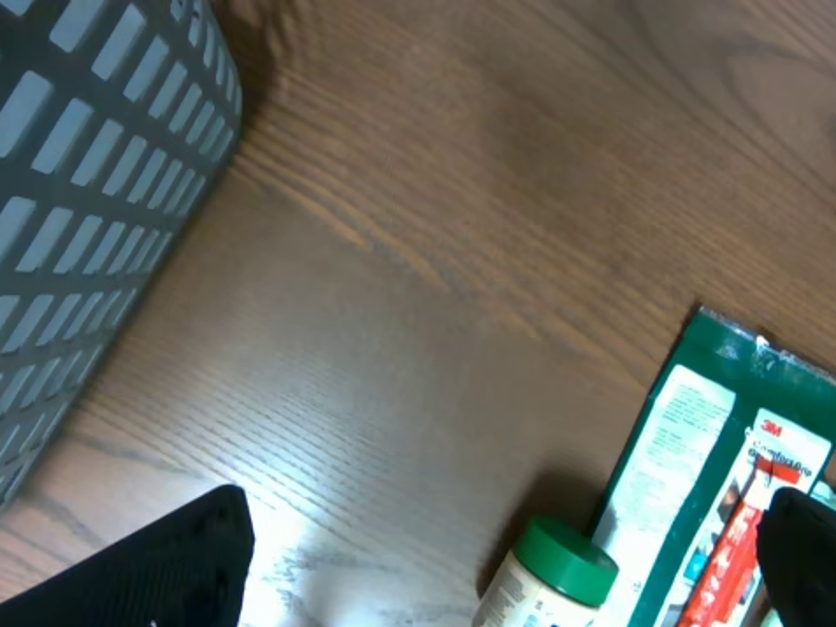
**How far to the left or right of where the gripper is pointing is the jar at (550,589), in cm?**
Roughly 3.0 centimetres right.

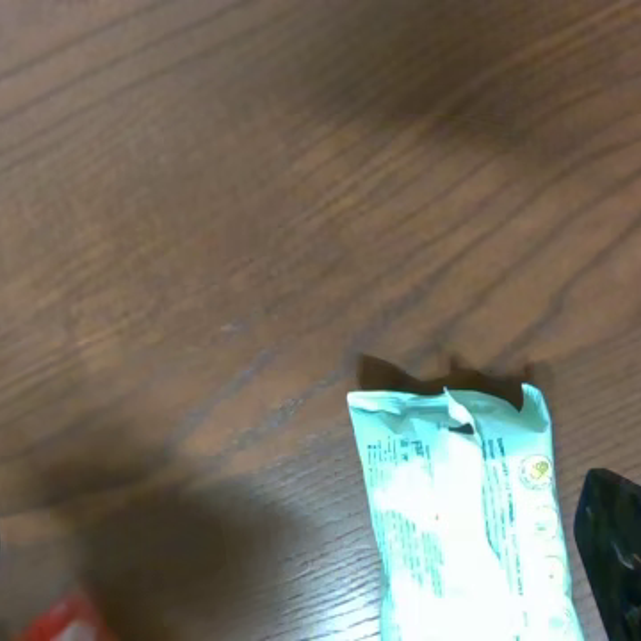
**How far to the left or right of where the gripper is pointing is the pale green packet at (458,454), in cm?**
Roughly 7.0 centimetres right.

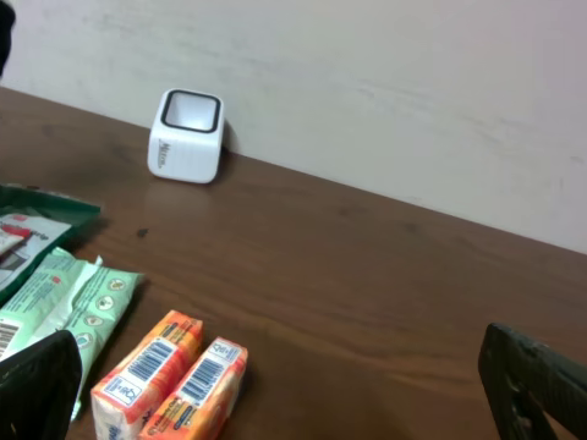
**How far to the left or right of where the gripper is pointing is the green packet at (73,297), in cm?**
Roughly 14.4 centimetres left.

